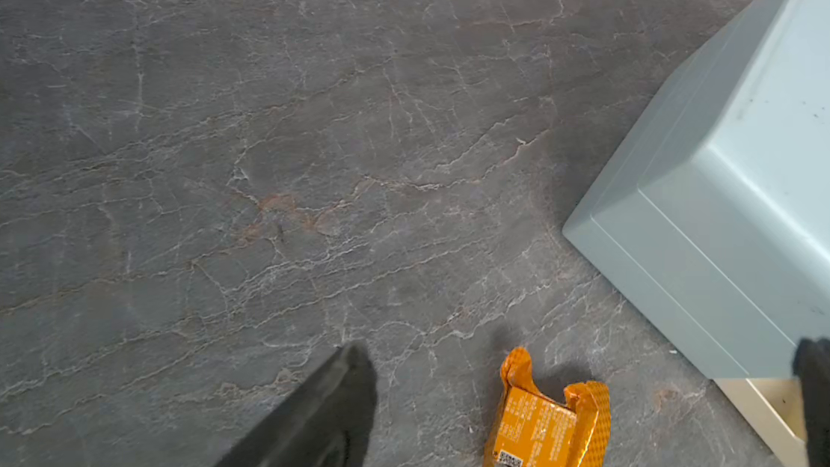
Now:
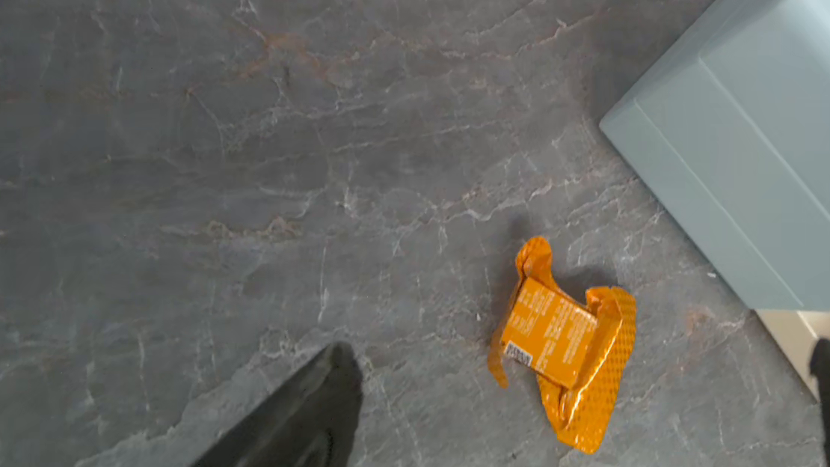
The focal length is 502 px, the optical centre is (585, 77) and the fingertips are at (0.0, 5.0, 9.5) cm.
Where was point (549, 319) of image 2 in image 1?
[534, 422]
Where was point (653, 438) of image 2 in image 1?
out of view
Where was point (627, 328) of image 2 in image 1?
[603, 417]
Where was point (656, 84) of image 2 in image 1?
[606, 203]
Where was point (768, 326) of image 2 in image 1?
[725, 392]
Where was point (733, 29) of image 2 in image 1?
[661, 168]
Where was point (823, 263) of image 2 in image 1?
[756, 340]
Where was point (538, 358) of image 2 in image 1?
[528, 460]
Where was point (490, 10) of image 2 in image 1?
[458, 140]
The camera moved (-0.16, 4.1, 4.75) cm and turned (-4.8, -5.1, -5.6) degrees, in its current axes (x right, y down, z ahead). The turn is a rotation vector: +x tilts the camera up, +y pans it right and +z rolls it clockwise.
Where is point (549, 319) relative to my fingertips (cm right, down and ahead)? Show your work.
Same point in image 1: (534, 422)
Lens distortion: small, but non-square pixels can throw off triangulation
Estimated depth ≈ 23.5 cm
Right of the camera ≈ -1.7 cm
Down from the camera ≈ 10.6 cm
From the fingertips = (right, down, depth) - fingertips = (-1.7, 10.6, 23.5) - (0.0, 5.0, 9.5) = (-1.7, 5.6, 14.0) cm
Would closing now pinch that exact spot? no
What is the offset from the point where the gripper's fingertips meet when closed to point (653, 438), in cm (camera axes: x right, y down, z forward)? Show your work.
Same point in image 1: out of view, so can't triangulate
Estimated depth ≈ 25.4 cm
Right of the camera ≈ 3.5 cm
Down from the camera ≈ 17.1 cm
From the fingertips = (right, down, depth) - fingertips = (3.5, 17.1, 25.4) - (0.0, 5.0, 9.5) = (3.5, 12.1, 15.9) cm
Would closing now pinch that exact spot? no
